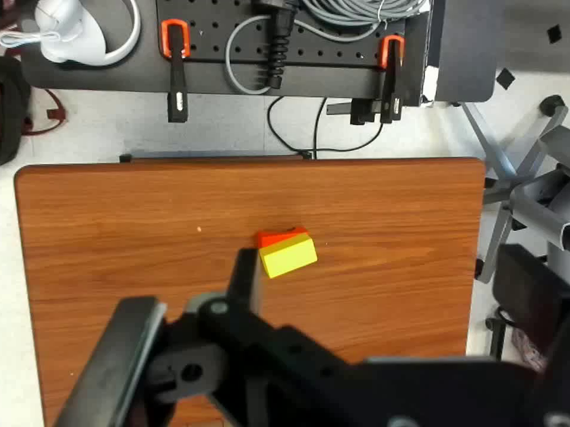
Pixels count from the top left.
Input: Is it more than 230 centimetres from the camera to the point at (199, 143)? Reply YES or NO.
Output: NO
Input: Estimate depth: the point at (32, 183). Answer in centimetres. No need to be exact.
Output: 47 centimetres.
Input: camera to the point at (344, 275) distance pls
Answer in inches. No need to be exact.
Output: 23 inches.
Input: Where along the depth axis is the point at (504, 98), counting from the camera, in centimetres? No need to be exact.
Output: I'd say 139 centimetres.
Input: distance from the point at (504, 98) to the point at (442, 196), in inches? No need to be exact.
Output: Roughly 40 inches in a straight line.
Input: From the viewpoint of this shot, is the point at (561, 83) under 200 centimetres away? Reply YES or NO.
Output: YES
